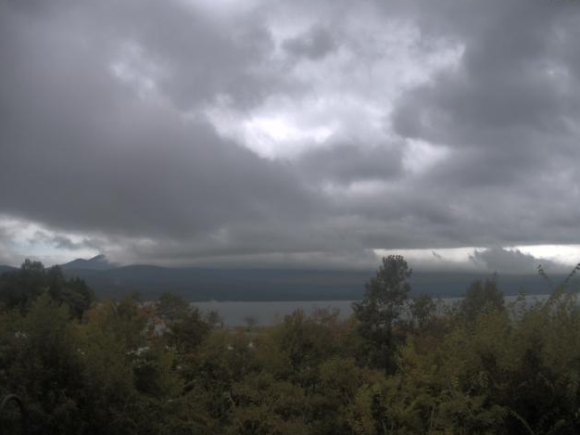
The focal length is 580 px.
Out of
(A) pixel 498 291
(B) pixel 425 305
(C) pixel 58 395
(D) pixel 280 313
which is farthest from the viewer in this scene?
(B) pixel 425 305

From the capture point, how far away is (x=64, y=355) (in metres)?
9.75

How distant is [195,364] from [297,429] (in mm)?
9781

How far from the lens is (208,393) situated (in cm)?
1632

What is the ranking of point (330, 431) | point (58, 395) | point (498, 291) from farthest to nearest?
1. point (498, 291)
2. point (330, 431)
3. point (58, 395)

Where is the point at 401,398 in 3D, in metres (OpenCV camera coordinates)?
(1.99, 3.22, 10.30)

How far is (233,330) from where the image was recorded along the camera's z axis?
21.8m

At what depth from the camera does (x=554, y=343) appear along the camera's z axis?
970cm

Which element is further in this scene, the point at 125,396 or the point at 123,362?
the point at 123,362

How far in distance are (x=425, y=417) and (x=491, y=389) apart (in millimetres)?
1266

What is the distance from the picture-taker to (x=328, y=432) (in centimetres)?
1153

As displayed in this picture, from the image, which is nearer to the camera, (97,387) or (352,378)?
(97,387)

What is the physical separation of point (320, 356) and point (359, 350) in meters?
9.45

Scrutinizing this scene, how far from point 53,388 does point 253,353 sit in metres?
9.51

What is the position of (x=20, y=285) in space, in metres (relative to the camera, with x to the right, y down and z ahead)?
(-30.18, 7.60, 64.71)

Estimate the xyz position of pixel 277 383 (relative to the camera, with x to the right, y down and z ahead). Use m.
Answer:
(-0.32, 4.25, 14.80)

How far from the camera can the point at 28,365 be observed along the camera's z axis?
9.34 m

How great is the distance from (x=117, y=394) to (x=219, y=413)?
6.17 meters

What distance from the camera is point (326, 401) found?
12147 mm

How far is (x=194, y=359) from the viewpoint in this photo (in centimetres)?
2148

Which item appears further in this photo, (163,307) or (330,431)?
(163,307)

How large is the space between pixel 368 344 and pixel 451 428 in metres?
21.5

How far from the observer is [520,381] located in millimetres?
9744
